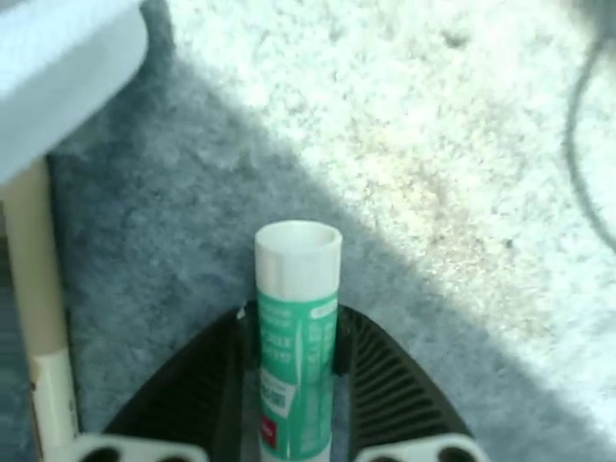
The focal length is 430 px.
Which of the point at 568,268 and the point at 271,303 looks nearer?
the point at 271,303

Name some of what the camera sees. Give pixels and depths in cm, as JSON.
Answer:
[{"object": "green-and-white glue stick", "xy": [297, 252], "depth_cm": 9.9}]

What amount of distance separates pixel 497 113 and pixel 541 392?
0.296 feet

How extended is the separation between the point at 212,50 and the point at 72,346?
0.312 feet

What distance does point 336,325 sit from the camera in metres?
0.114

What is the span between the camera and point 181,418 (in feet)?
0.271

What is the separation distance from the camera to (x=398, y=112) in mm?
112

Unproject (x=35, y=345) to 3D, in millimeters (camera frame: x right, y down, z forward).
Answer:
(-78, 31, 120)

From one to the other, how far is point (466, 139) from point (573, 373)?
0.084 metres

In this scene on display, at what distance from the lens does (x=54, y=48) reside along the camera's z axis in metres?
0.072

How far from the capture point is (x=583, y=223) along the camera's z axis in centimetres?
12.3

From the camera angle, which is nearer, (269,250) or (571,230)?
(269,250)

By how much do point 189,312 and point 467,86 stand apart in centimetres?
9.9

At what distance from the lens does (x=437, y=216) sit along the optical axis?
0.397 feet

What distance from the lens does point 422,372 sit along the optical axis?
0.096 m

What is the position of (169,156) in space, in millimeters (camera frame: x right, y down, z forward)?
(-39, -20, 114)

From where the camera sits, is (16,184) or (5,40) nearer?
(5,40)

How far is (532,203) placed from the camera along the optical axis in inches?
4.75
